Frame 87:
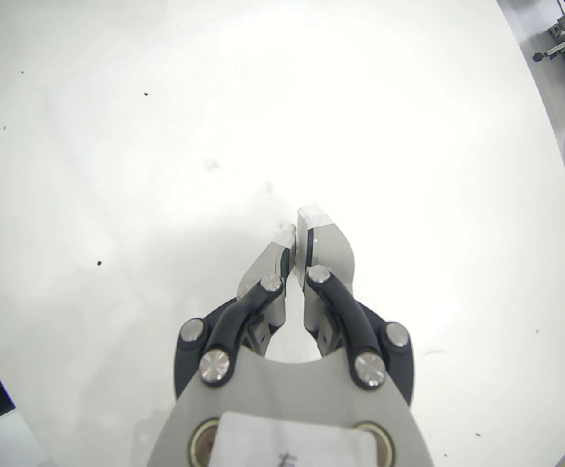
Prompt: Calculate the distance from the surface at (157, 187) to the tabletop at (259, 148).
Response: About 7.0 cm

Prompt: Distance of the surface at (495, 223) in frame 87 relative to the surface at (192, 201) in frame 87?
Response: About 26.2 cm

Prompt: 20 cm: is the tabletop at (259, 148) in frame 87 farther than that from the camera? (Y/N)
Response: N

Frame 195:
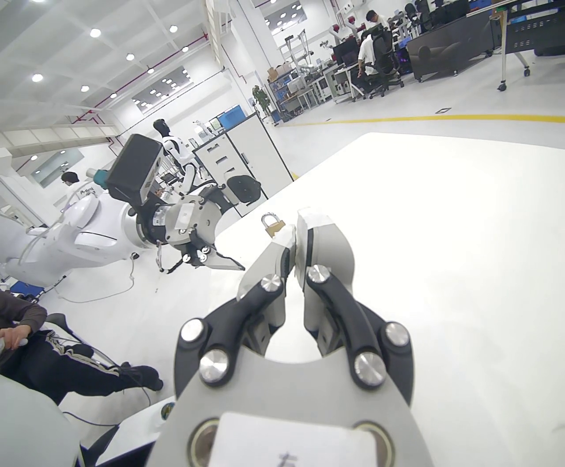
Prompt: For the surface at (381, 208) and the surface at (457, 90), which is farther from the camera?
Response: The surface at (457, 90)

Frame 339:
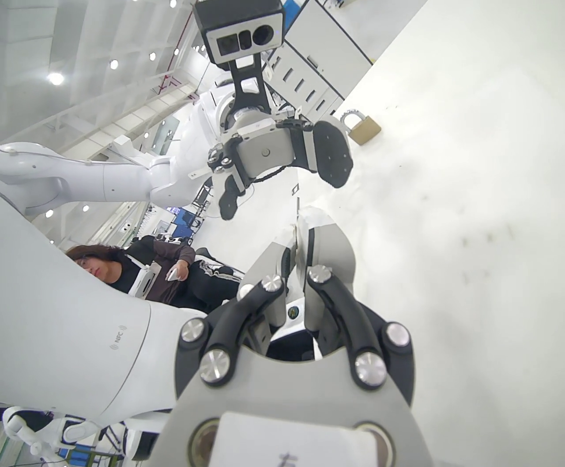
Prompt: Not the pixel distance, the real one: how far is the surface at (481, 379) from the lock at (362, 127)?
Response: About 33.5 cm

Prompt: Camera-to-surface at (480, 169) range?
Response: About 18.2 cm

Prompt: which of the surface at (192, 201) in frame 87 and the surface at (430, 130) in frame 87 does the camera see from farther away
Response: The surface at (430, 130) in frame 87

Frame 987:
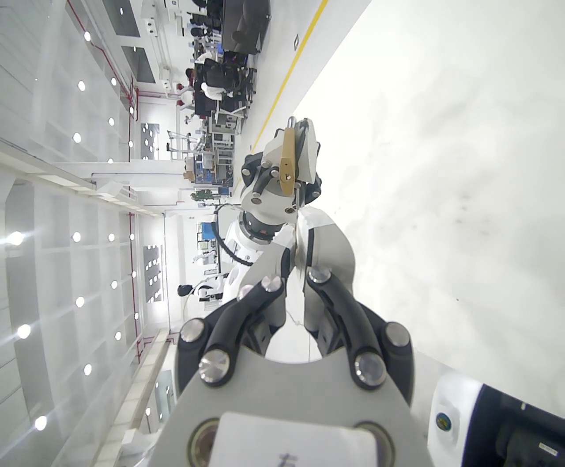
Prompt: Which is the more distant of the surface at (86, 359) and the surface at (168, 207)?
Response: The surface at (168, 207)

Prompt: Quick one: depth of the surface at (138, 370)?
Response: About 505.4 cm

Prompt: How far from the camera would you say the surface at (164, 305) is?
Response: About 620.1 cm

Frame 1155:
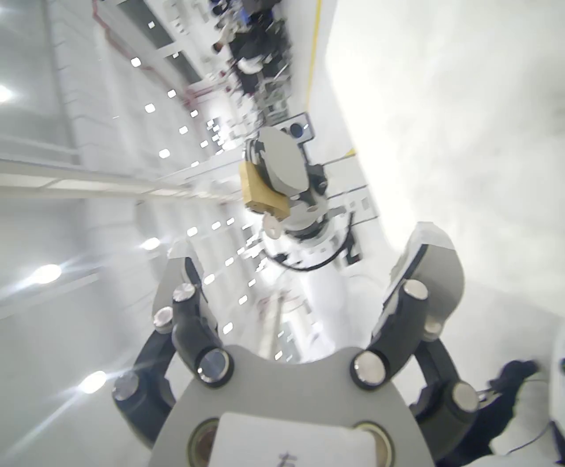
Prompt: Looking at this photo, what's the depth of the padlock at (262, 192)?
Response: About 15.9 cm

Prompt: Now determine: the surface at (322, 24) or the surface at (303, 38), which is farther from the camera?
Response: The surface at (303, 38)

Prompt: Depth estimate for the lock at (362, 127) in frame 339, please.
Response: About 34.1 cm

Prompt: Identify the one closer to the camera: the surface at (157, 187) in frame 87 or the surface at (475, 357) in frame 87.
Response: The surface at (157, 187) in frame 87

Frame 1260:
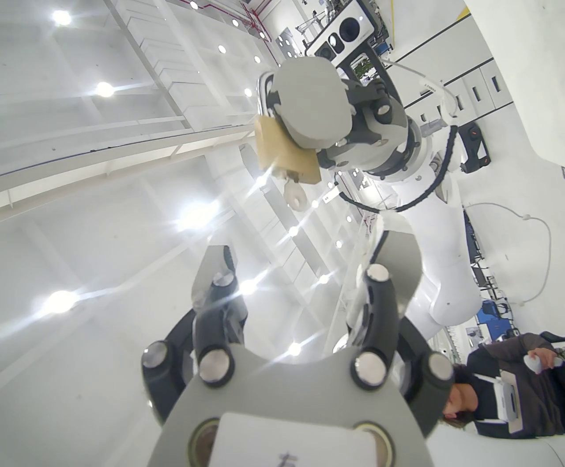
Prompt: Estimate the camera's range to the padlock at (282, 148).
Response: About 12.8 cm

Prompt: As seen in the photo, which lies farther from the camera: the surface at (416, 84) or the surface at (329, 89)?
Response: The surface at (416, 84)

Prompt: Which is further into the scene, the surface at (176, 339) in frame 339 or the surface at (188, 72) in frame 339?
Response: The surface at (188, 72) in frame 339

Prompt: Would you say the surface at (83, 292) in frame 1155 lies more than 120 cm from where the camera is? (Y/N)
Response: Y

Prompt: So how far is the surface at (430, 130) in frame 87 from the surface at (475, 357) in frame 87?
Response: About 20.7 cm

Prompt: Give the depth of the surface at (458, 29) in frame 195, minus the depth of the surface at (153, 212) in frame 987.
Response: -332.9 cm

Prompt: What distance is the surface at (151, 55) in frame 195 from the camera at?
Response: About 483.7 cm

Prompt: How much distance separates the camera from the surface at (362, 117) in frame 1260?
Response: About 14.7 cm

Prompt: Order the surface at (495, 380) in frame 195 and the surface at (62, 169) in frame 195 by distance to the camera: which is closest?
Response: The surface at (495, 380) in frame 195

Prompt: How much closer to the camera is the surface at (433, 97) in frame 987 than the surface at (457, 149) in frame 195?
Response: 10.9 cm

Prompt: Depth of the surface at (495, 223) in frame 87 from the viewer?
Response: About 19.1 cm

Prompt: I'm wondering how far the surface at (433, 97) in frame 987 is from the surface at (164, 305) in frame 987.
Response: About 761.1 cm

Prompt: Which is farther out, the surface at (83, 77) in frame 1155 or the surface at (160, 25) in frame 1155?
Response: The surface at (160, 25) in frame 1155

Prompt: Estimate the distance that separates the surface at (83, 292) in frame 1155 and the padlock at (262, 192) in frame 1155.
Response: About 340.7 cm

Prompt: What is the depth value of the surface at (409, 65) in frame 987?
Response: About 29.8 cm

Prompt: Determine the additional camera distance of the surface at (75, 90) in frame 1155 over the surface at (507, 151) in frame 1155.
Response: About 254.5 cm

